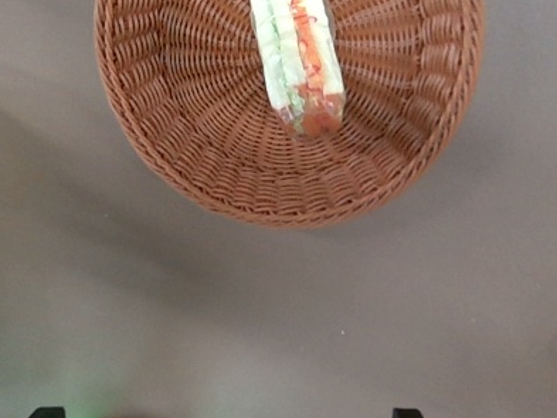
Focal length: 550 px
**Check whether the distance from the camera to the sandwich at (298, 34) exceeds 70 cm.**
no

**Distance of the sandwich at (298, 34) relative to the round reddish-brown wicker basket at (173, 105)? (Unit: cm)**
16.6

**Is it the case that pixel (458, 381) lies farther from the camera than pixel (535, 94)?**
yes

